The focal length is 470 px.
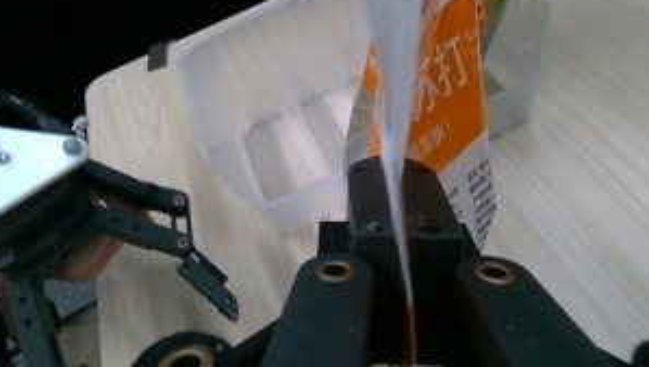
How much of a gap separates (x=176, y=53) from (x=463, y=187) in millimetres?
442

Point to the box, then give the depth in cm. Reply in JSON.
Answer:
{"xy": [283, 116], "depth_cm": 41.6}

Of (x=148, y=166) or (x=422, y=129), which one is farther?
(x=148, y=166)

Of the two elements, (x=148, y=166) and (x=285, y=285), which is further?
(x=148, y=166)

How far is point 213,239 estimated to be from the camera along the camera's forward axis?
0.358 m

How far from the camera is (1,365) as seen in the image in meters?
0.209

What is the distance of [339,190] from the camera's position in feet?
1.034

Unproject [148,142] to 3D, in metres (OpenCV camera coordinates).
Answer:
(-0.163, -0.039, 0.442)

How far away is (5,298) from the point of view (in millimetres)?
221

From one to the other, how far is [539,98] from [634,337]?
0.184 m

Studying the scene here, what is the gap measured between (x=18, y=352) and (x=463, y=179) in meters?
0.210

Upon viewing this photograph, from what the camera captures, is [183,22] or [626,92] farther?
[183,22]

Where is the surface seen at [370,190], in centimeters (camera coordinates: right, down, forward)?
(0.9, 0.1, 9.5)

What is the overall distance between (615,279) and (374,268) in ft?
0.819

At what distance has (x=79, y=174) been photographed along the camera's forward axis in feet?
0.782

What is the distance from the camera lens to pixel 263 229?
1.156 ft

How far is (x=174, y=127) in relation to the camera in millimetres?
447

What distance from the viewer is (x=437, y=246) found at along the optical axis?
7.6 cm

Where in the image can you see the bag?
[424,61]
